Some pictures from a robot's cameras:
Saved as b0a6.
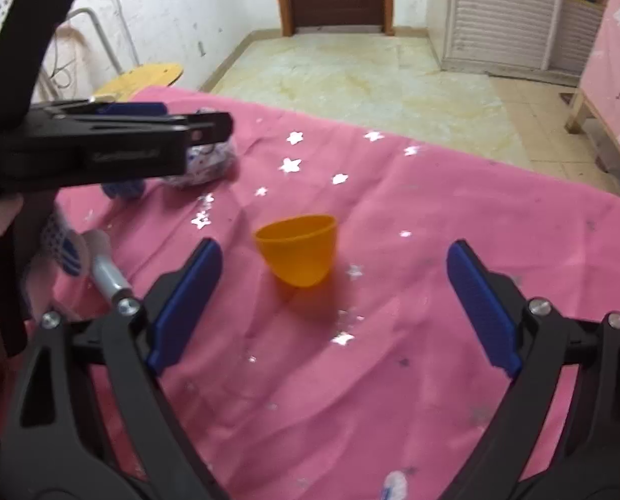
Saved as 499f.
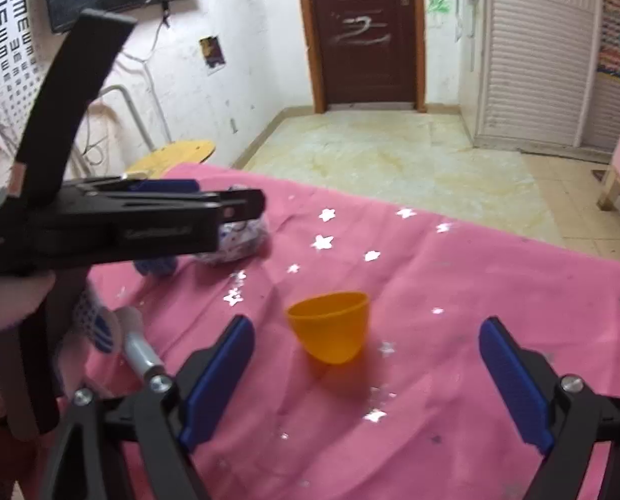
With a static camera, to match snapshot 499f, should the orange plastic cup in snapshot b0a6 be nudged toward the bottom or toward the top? toward the bottom
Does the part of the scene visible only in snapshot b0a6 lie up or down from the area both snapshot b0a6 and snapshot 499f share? down
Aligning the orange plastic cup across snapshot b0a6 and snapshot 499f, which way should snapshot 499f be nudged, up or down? up
